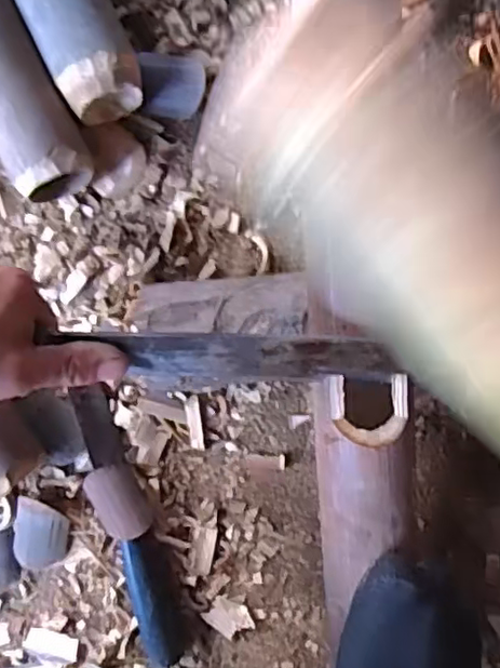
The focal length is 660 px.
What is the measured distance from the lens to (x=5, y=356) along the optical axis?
1.088 ft

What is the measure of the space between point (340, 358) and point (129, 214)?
0.649 ft

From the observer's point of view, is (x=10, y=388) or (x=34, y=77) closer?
(x=10, y=388)

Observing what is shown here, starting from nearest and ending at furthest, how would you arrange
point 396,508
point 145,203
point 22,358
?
point 22,358
point 396,508
point 145,203

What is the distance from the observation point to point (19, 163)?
16.17 inches

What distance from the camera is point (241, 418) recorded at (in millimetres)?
487

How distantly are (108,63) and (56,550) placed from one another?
346 millimetres

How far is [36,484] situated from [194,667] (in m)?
0.18

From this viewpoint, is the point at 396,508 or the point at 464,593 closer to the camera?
the point at 396,508

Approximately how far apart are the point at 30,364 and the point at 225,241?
18.2 centimetres

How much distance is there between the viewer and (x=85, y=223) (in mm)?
478

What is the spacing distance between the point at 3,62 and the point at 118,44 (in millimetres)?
73

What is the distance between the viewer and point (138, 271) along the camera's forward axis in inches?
18.52

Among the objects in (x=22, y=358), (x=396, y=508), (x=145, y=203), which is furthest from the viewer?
(x=145, y=203)

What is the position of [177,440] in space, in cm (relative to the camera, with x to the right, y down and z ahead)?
(-5.4, 7.9, 49.1)

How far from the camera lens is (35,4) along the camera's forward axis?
0.41 meters

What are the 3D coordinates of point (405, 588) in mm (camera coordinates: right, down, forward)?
(88, 144, 378)

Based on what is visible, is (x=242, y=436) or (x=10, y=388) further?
(x=242, y=436)

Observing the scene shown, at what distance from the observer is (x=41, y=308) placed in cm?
36.8

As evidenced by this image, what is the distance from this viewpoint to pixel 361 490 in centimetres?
39.5

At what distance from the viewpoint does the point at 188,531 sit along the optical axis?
0.50 meters

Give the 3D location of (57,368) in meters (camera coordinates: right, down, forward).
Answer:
(-0.101, 0.018, 0.348)

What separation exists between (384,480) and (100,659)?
0.887 ft
